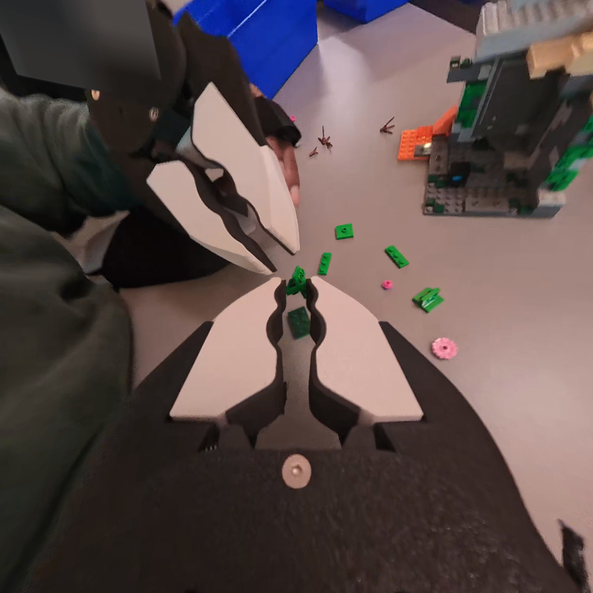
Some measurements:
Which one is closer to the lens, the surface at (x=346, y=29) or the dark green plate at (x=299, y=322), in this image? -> That would be the dark green plate at (x=299, y=322).
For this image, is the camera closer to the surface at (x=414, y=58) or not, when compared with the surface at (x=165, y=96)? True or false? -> false
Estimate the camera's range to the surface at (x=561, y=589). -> It's 3.9cm away.
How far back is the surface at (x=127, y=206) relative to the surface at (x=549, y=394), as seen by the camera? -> Looks like 18.3cm.
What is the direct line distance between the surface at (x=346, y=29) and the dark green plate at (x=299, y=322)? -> It's about 59.5cm.
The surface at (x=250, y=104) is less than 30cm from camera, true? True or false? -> true
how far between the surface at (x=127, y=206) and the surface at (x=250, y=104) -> It comes to 30.0cm.
